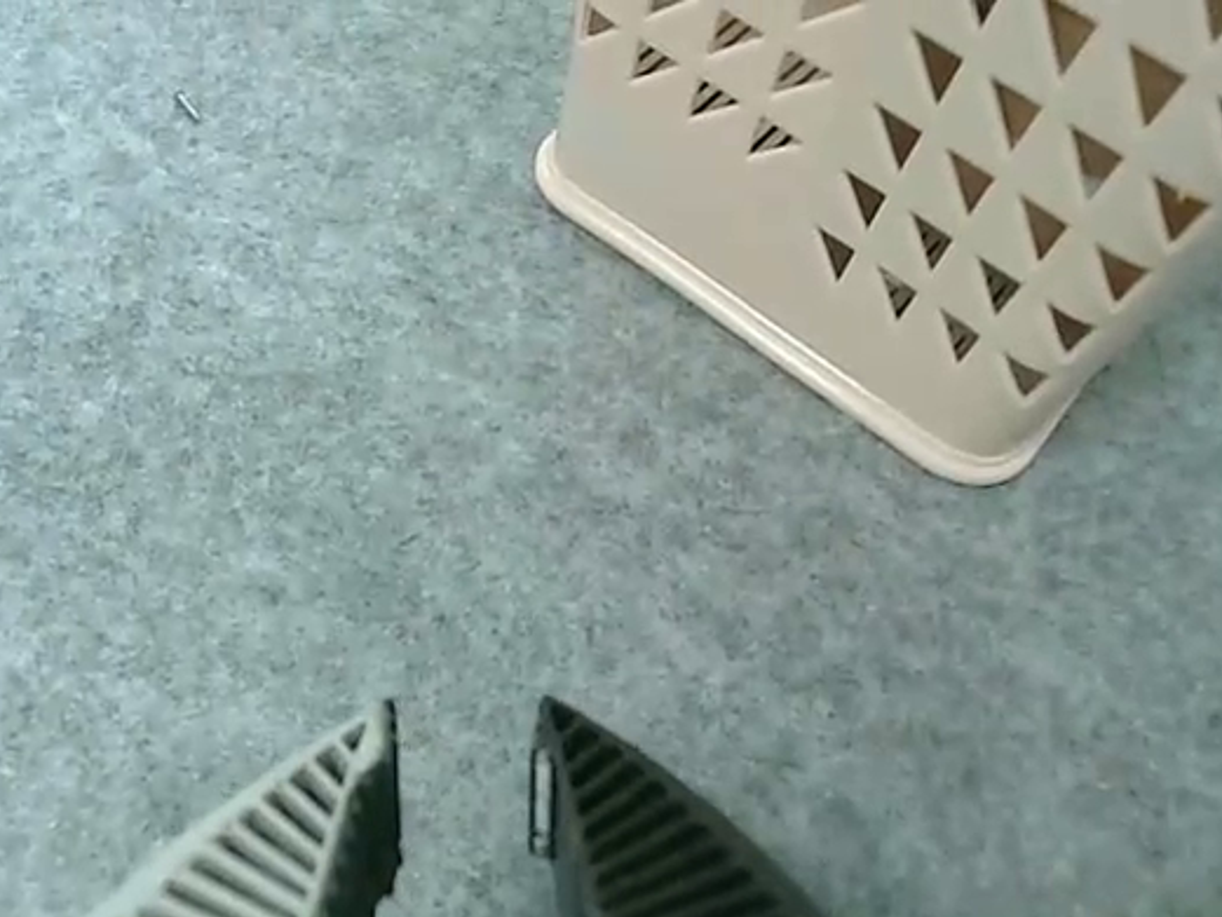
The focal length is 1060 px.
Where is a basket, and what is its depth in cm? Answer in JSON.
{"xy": [899, 212], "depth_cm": 22.0}
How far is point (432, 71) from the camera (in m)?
0.30
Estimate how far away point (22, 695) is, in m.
0.20
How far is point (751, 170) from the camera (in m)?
0.24
